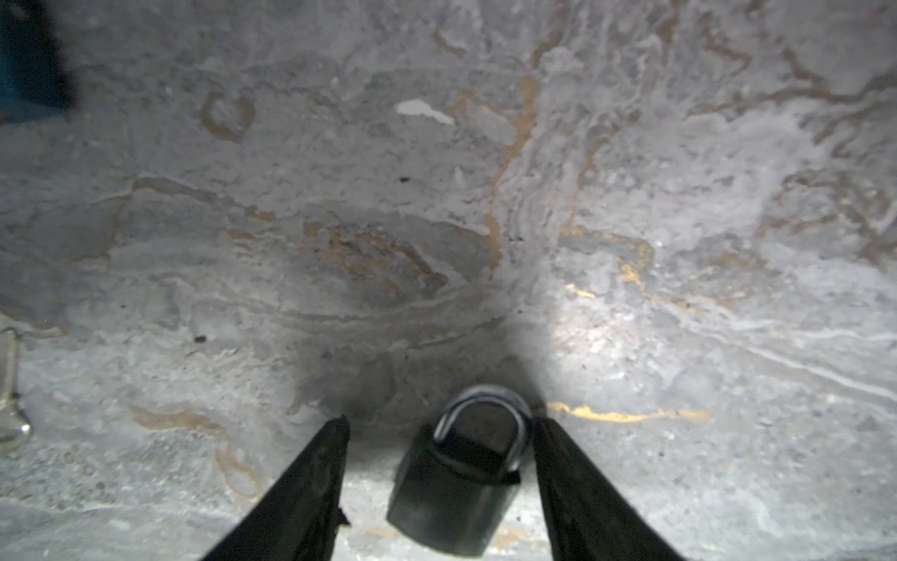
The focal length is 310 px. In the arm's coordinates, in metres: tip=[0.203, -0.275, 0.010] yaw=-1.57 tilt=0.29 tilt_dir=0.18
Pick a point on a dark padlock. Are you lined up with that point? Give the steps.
Dark padlock: pixel (456, 490)
Going straight down, the gripper lands at: (438, 444)
Error right in the image ≈ 0.006 m
Error up in the image ≈ -0.007 m
Image right, in the arm's axes = (cos(yaw), sin(yaw)) = (cos(-1.57), sin(-1.57)) = (0.001, -1.000)
Image up, in the arm's axes = (-sin(yaw), cos(yaw)) = (1.000, 0.001)
Move = error right × image right + error up × image up = 0.006 × (0.001, -1.000) + (-0.007) × (1.000, 0.001) = (-0.007, -0.006) m
Target = tip + move = (0.203, -0.275) + (-0.007, -0.006) = (0.196, -0.281) m
Length of the move = √((-0.007)² + (-0.006)²) = 0.009 m
Lined up (within 0.02 m)? 0.009 < 0.02, so yes
